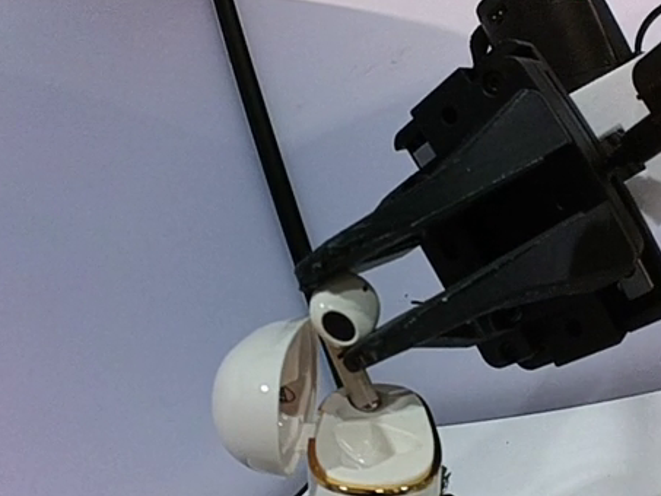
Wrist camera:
the white earbud at x=342, y=312 distance to camera: 9.9 cm
open charging case visible: 1
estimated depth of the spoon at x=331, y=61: Not in view
